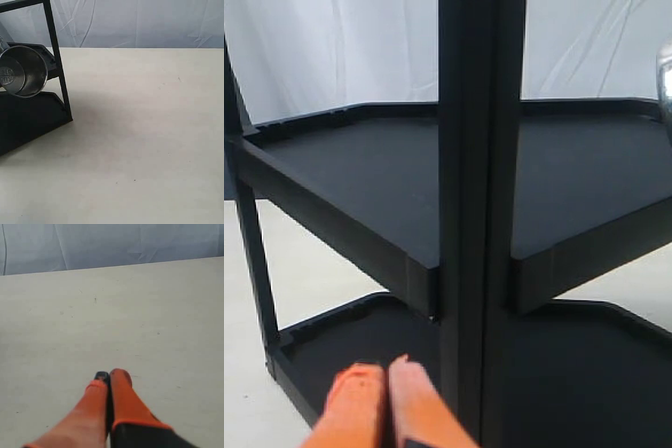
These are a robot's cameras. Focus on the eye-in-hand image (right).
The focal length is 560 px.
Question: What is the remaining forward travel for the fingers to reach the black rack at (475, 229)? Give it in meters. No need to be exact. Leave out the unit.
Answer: 0.08

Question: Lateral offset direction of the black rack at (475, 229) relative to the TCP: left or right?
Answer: right

